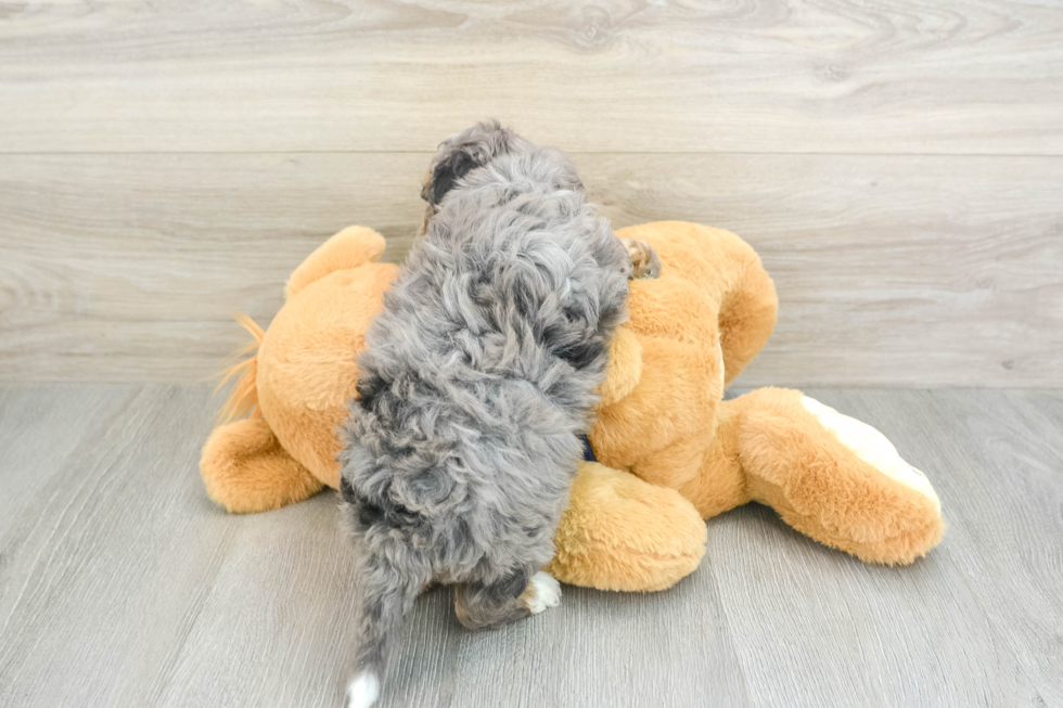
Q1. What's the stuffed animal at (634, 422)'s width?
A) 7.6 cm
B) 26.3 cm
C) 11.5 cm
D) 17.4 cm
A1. B)

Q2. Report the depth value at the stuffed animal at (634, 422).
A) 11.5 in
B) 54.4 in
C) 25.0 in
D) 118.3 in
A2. C)

